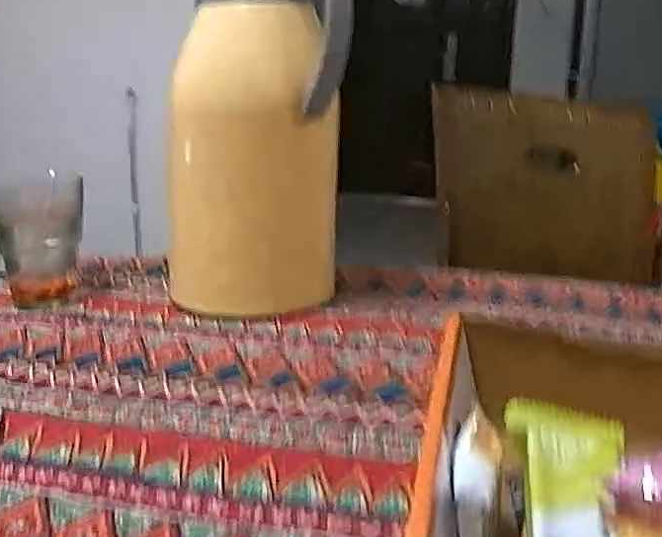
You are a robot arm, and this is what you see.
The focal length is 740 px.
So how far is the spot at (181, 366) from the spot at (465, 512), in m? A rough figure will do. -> roughly 0.29 m
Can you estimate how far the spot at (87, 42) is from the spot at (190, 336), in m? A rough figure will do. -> roughly 2.52 m
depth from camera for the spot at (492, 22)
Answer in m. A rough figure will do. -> roughly 4.56 m
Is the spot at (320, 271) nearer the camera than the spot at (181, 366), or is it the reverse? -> the spot at (181, 366)
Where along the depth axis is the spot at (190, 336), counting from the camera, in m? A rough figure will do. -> roughly 0.55 m
